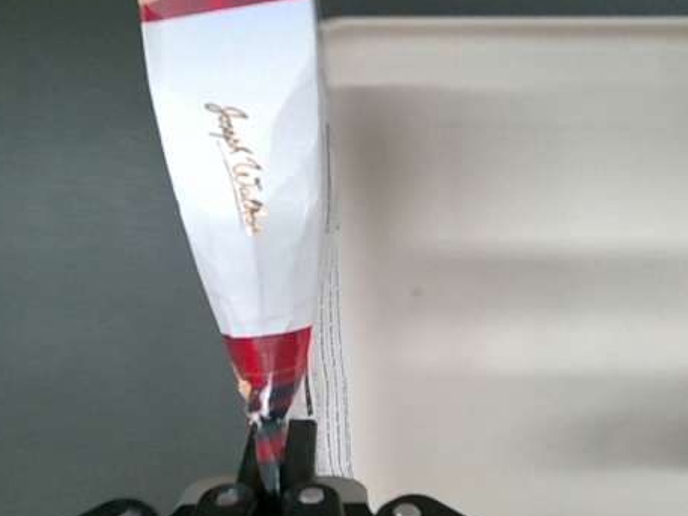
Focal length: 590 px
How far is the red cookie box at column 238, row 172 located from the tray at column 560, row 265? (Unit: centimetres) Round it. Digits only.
22

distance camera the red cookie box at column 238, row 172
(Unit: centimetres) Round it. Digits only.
12

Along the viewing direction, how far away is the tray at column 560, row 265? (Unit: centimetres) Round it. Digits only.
30

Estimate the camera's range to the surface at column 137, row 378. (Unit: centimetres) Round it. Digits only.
31

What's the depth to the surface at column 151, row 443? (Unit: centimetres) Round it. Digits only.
31

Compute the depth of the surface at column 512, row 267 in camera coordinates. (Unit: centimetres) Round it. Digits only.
30

